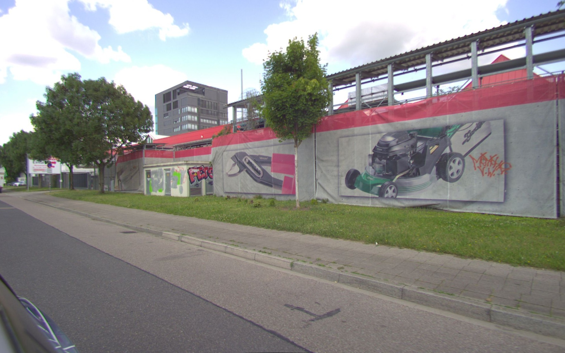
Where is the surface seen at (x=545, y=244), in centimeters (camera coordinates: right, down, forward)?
(516, 130, 566)

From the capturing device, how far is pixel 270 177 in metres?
16.1

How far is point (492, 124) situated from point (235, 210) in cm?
983

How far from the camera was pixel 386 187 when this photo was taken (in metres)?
11.8

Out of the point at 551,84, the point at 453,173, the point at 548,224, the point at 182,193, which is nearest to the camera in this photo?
the point at 548,224

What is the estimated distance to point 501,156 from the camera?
9.22m

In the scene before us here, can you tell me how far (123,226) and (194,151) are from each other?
1693 cm

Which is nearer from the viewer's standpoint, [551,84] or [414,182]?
[551,84]

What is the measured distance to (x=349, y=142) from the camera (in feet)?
42.2

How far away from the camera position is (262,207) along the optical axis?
13.3 m

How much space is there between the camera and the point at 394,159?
38.0ft

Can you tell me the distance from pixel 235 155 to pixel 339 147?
285 inches

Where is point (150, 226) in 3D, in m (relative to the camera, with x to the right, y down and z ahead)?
(-4.67, 1.80, 10.77)

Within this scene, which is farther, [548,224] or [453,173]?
[453,173]

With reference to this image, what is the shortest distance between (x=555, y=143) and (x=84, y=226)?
15837 millimetres

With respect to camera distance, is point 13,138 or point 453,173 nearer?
point 453,173

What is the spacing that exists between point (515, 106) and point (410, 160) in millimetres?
3443

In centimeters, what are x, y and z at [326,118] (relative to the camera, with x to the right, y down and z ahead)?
(226, -256, 1364)

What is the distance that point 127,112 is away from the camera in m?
25.5

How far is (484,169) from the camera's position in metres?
9.55

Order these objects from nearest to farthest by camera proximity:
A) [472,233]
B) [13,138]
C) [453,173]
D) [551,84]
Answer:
[472,233]
[551,84]
[453,173]
[13,138]

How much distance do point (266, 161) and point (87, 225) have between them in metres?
8.75

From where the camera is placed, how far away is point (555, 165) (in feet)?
27.1
